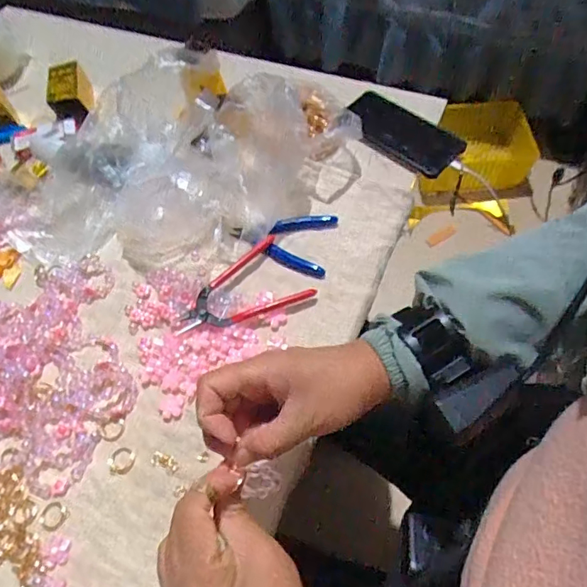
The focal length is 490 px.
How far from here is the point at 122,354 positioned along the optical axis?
50.3 cm

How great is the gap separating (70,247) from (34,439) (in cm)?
22.4

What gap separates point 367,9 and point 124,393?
43.49 inches

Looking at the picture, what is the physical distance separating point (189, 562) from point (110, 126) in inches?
19.79

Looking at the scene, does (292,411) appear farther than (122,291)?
No

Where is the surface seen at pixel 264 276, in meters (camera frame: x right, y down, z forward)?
(-0.032, -0.019, 0.532)

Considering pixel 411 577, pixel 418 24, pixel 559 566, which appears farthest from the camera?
pixel 418 24

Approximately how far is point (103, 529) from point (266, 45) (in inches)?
46.05

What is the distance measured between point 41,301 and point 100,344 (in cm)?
8.7

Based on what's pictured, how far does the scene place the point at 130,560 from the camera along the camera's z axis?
0.411m

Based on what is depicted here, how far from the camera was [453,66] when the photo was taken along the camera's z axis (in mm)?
1403

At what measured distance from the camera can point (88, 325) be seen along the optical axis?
0.520 m

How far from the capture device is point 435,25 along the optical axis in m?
1.210

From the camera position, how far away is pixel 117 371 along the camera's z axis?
0.485 metres

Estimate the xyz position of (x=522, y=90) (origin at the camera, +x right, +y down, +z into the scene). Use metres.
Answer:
(0.727, -0.645, 1.544)

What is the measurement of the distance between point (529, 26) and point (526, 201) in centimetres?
43.9

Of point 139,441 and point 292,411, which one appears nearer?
point 292,411

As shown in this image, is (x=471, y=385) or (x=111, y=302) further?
(x=111, y=302)

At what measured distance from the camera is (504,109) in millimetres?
1243

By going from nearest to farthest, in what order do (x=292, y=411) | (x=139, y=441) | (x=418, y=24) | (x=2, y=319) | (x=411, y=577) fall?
(x=292, y=411) → (x=411, y=577) → (x=139, y=441) → (x=2, y=319) → (x=418, y=24)

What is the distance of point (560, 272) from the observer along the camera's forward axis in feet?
1.105

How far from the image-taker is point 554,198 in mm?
1189

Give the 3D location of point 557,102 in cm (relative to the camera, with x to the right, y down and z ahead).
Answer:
(84.2, -60.7, 155.0)
